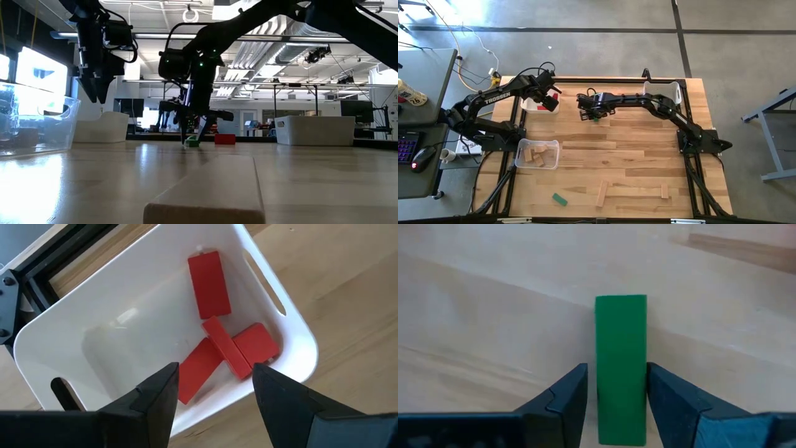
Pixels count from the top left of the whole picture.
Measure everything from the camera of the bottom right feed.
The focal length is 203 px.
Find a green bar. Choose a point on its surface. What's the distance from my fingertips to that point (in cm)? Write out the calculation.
Where the fingertips would meet: at (621, 370), depth ≈ 10.9 cm
Green bar: at (621, 366), depth ≈ 9.4 cm
Ahead = object depth - fingertip depth = 9.4 - 10.9 = -1.5 cm
Right of the fingertips ≈ -0.1 cm
Down from the fingertips ≈ -0.4 cm
Distance = √(ahead² + right² + down²) = √((-1.5)² + (-0.1)² + (-0.4)²) = 1.6 cm
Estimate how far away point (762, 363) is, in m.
0.104
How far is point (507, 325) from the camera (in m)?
0.117
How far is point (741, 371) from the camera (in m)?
0.105
